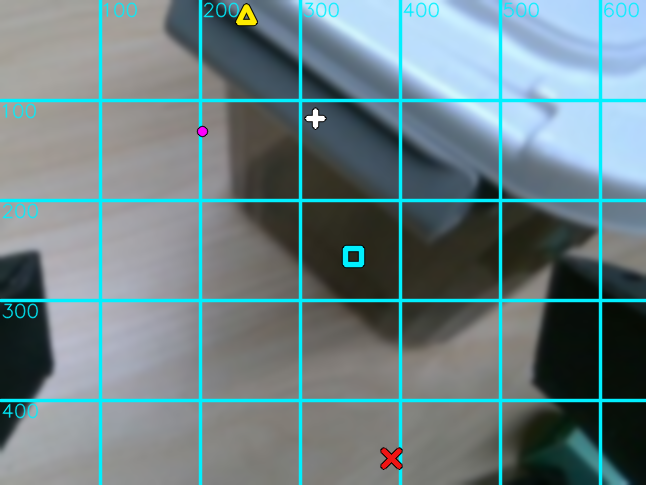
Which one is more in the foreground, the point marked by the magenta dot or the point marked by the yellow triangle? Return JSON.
{"estimate": "point marked by the yellow triangle"}

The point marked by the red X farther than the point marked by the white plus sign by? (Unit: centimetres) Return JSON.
{"estimate_cm": 7.6}

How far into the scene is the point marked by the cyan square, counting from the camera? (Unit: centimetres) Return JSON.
{"estimate_cm": 20.6}

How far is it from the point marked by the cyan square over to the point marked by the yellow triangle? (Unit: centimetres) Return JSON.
{"estimate_cm": 9.9}

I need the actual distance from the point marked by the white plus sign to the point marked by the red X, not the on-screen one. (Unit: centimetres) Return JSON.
{"estimate_cm": 13.5}

